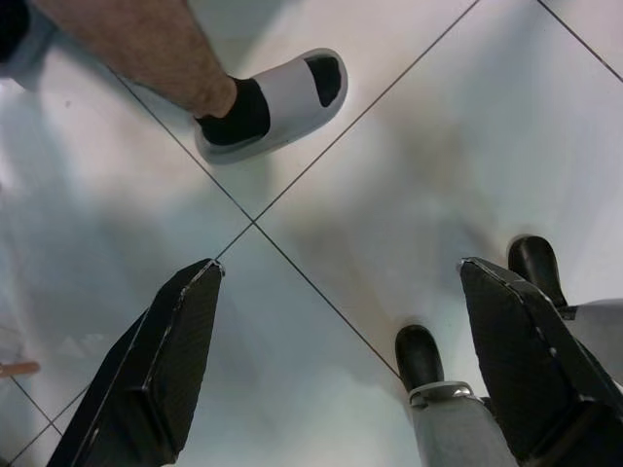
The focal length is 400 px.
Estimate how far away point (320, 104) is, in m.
0.586
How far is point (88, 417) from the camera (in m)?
0.066
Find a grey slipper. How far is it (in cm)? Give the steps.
Position in the image: (297, 111)
Edge pixels: (256, 76), (289, 142)
Size in pixels = √((289 − 256)² + (142 − 76)²) = 74 px
Real size ≈ 10.8 cm
Depth = focal length × real size / size in pixels = 400 × 10.8 / 74 = 58.4 cm
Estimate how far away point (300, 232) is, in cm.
65.9
